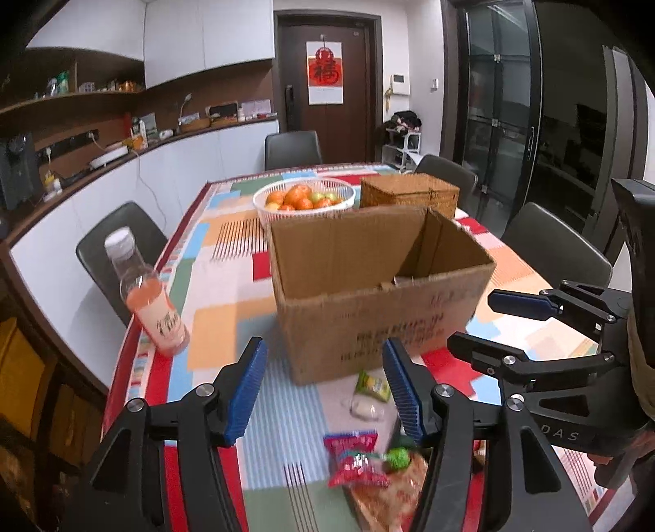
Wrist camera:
> the depth at the surface at (475,144)? Tell me briefly.
Around 1.417 meters.
> the depth at the surface at (525,248)? Tell me briefly.
Around 0.549 meters.
> the depth at the surface at (374,88)? Tell me briefly.
Around 1.821 meters.
